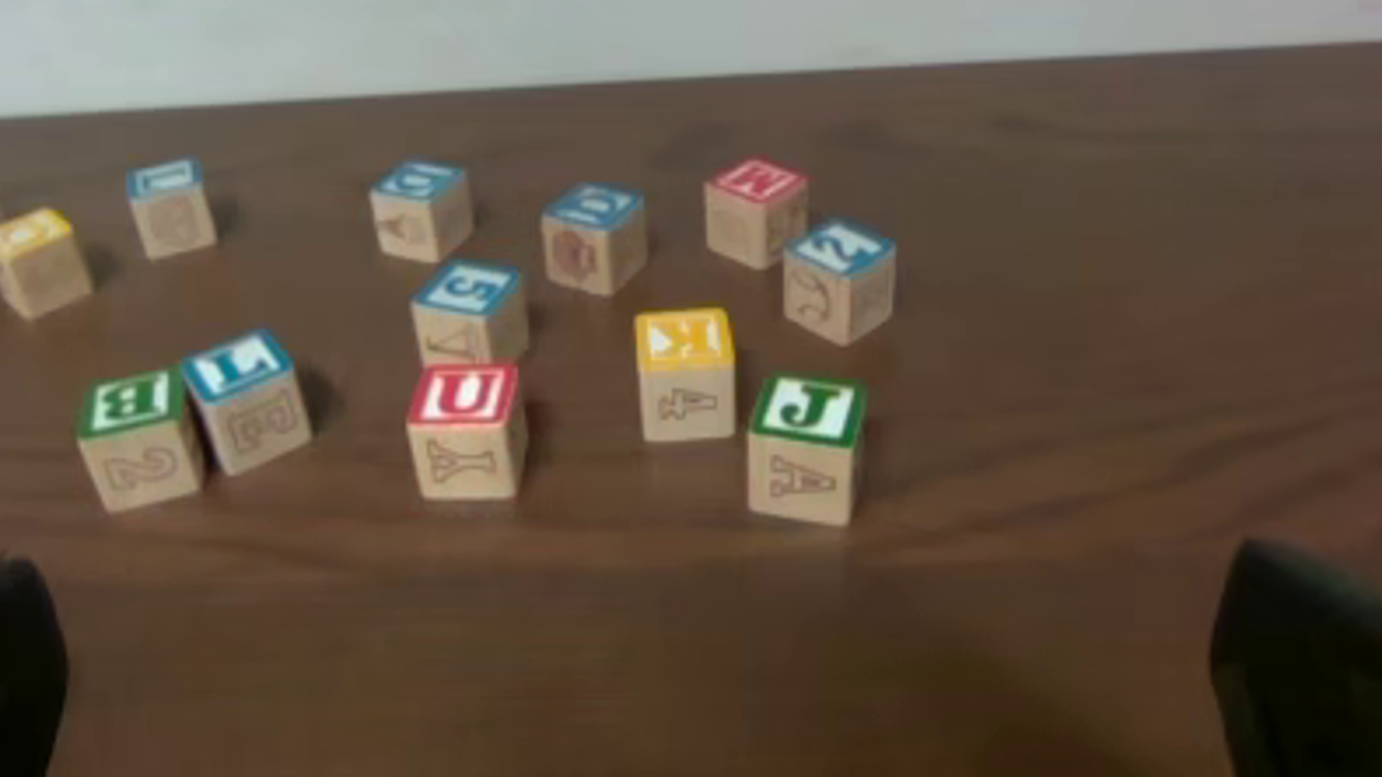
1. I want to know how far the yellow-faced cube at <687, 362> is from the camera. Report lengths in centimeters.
35.3 cm or so.
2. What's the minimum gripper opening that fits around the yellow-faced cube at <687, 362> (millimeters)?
roughly 28 mm
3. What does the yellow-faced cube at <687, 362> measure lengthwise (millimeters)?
Best guess, 40 mm.
